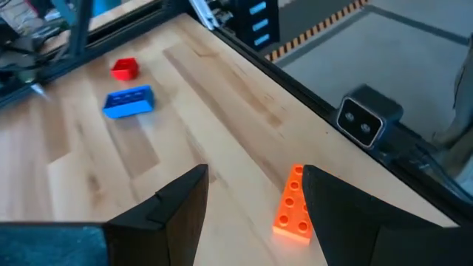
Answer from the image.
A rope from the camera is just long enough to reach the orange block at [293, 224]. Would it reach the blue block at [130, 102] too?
No.

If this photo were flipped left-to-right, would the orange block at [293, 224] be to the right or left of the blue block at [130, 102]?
Left.

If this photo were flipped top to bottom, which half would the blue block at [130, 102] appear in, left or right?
Left.

